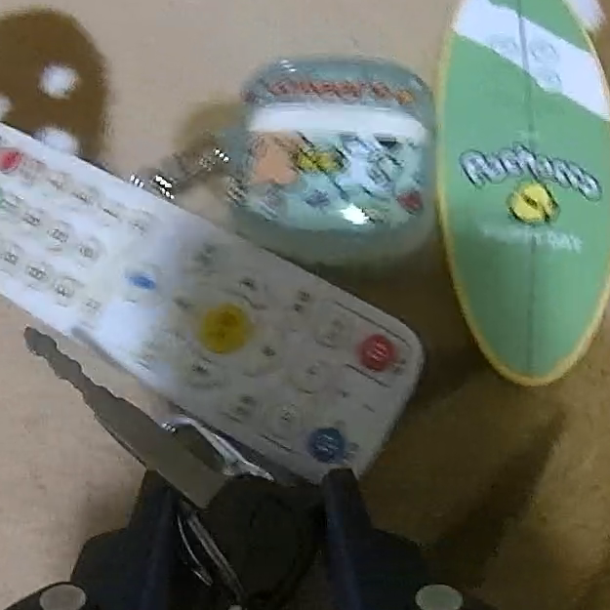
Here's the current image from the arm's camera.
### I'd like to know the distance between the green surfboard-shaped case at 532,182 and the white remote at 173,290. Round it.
The green surfboard-shaped case at 532,182 and the white remote are 10 cm apart.

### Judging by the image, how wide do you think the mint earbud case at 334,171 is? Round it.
The mint earbud case at 334,171 is roughly 5 cm across.

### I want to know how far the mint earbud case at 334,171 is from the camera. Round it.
The camera sees the mint earbud case at 334,171 at a depth of 14 cm.

